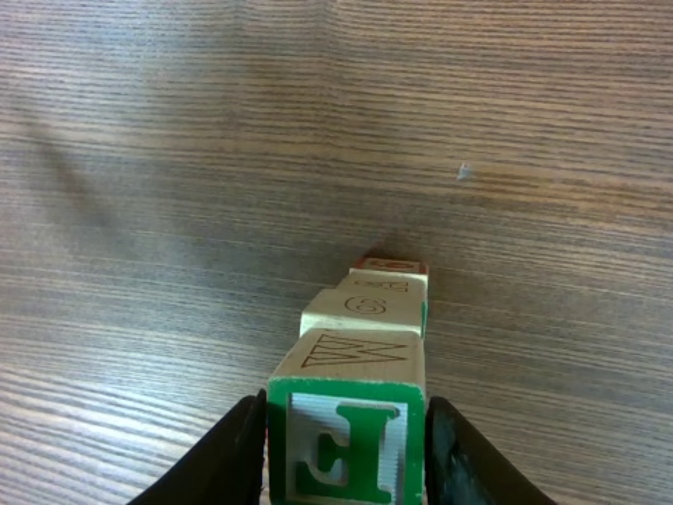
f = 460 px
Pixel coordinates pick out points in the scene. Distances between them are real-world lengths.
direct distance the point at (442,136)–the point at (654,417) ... 14.9 centimetres
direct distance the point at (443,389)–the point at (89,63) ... 22.4 centimetres
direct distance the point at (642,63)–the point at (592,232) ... 6.7 centimetres
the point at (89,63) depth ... 21.5 centimetres
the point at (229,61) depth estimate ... 20.2 centimetres
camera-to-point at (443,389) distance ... 20.4 centimetres
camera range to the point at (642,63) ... 17.2 centimetres
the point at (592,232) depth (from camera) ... 18.3 centimetres
